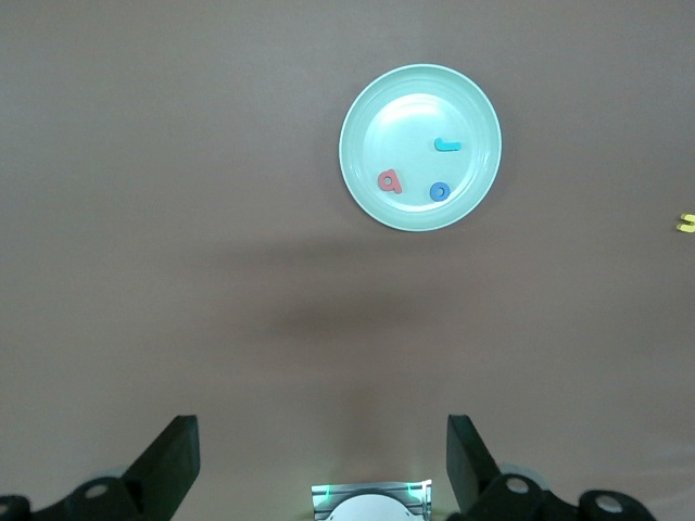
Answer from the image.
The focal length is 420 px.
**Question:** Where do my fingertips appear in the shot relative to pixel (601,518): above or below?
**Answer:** above

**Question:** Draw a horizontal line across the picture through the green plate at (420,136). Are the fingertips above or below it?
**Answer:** below

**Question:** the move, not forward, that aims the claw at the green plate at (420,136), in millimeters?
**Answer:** 97 mm to the right / 192 mm up

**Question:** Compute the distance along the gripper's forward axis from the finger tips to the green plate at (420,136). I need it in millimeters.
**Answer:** 381 mm

